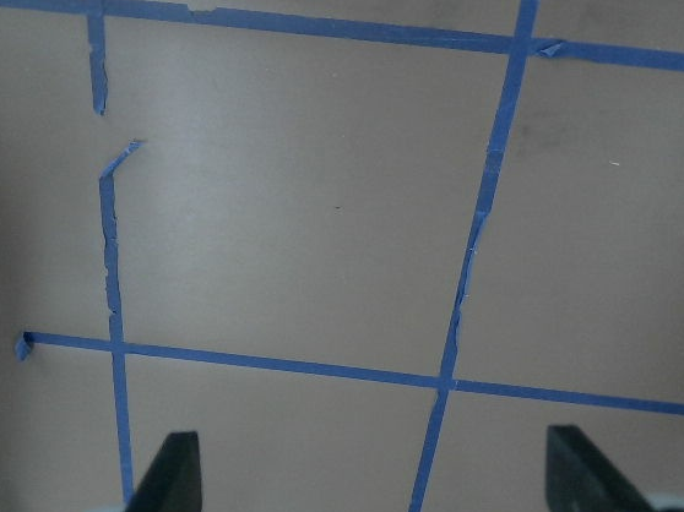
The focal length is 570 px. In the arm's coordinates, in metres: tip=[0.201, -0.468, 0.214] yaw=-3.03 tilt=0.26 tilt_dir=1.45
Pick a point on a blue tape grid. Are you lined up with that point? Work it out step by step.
Blue tape grid: at (97, 5)
Where the gripper would land: (367, 208)
Offset right in the picture ≈ -0.154 m
Offset up in the picture ≈ 0.125 m
Picture right, in the arm's axes = (cos(yaw), sin(yaw)) = (cos(-3.03), sin(-3.03)) = (-0.994, -0.111)
Picture up, in the arm's axes = (-sin(yaw), cos(yaw)) = (0.111, -0.994)
Move = offset right × picture right + offset up × picture up = -0.154 × (-0.994, -0.111) + 0.125 × (0.111, -0.994) = (0.167, -0.107) m
Goal = tip + move = (0.201, -0.468) + (0.167, -0.107) = (0.368, -0.575) m
Distance to move = √(0.167² + (-0.107)²) = 0.198 m
Lined up (within 0.02 m)? 0.198 ≥ 0.02, so no
